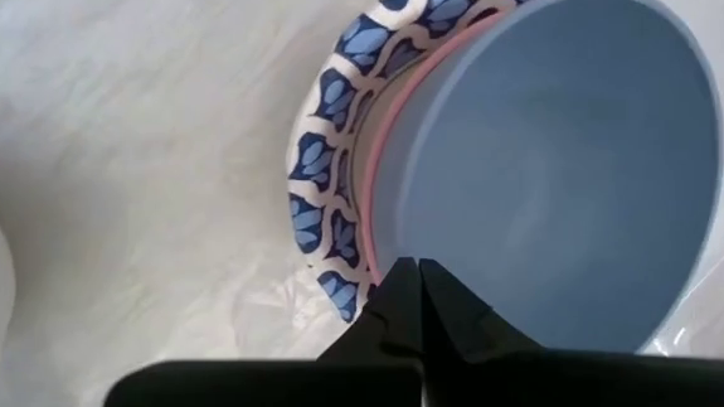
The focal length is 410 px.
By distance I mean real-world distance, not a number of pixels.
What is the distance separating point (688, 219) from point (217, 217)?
236 millimetres

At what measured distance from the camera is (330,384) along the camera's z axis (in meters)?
0.035

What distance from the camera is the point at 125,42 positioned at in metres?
0.210

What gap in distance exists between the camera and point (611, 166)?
0.189m

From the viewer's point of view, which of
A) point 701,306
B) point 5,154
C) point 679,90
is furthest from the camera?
point 701,306

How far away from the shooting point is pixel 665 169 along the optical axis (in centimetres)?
18.0

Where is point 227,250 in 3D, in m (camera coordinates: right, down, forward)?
(-0.079, 0.027, 0.240)

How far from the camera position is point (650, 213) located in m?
0.187

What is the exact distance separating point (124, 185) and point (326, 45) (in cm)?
13.5

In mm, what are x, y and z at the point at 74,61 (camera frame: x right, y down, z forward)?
(-145, -72, 208)

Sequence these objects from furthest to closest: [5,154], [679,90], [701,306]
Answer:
[701,306] → [5,154] → [679,90]

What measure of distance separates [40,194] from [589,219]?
28.2cm

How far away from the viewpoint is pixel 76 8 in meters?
0.203

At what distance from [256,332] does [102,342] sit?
8.7 cm

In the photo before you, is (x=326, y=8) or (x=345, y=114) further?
(x=326, y=8)

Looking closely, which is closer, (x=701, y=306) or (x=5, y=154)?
(x=5, y=154)

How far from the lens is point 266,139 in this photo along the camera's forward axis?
23.2 centimetres

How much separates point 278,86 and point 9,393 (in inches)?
9.15

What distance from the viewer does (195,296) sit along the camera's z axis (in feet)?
0.793

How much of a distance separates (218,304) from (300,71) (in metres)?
0.144

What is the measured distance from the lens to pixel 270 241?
0.243m

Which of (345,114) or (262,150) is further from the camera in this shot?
(262,150)

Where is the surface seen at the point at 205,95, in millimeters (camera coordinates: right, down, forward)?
(-84, -58, 222)
